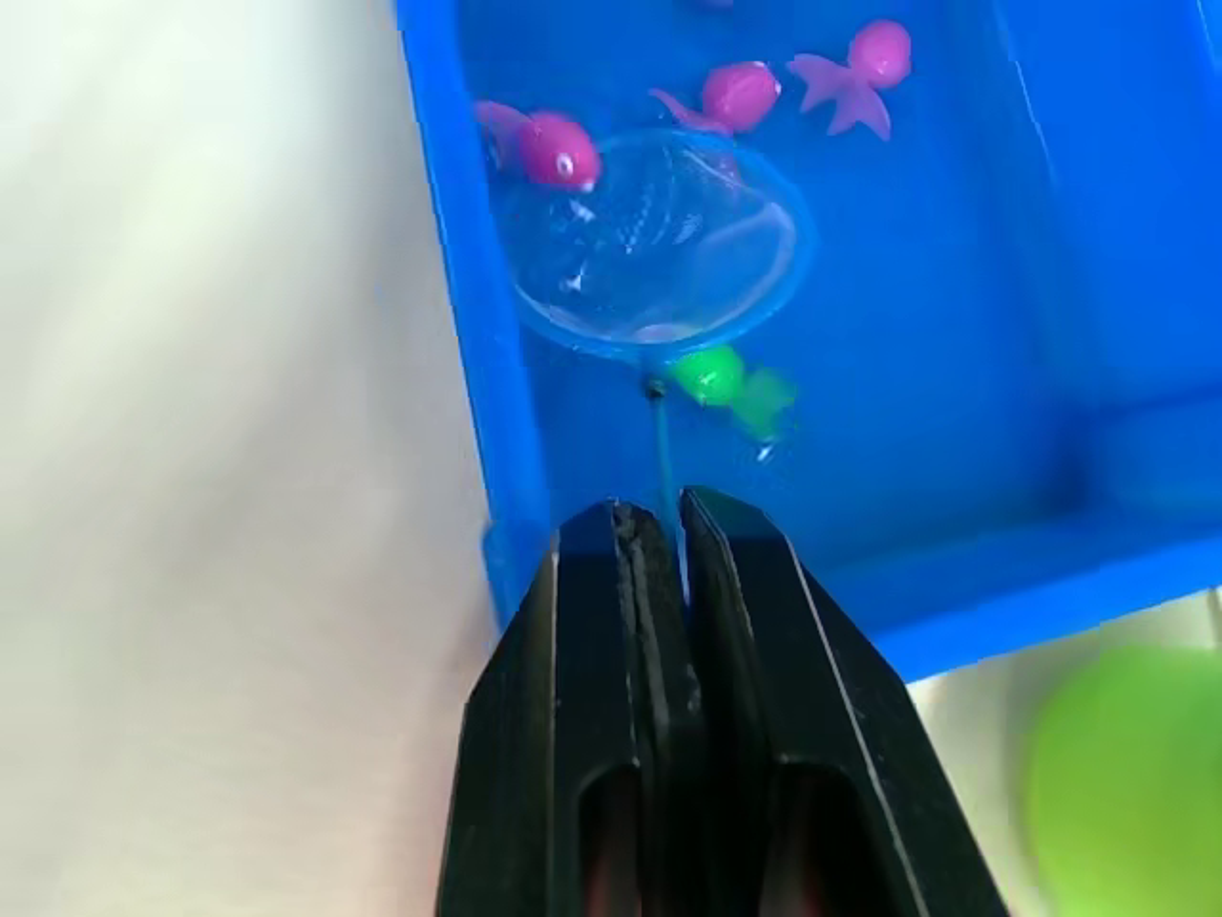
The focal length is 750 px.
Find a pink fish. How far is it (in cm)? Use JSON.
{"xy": [556, 148], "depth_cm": 18.2}
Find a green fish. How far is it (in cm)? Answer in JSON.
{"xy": [730, 383], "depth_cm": 18.1}
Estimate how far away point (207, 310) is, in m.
0.190
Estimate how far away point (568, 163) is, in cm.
17.8
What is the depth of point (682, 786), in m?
0.061
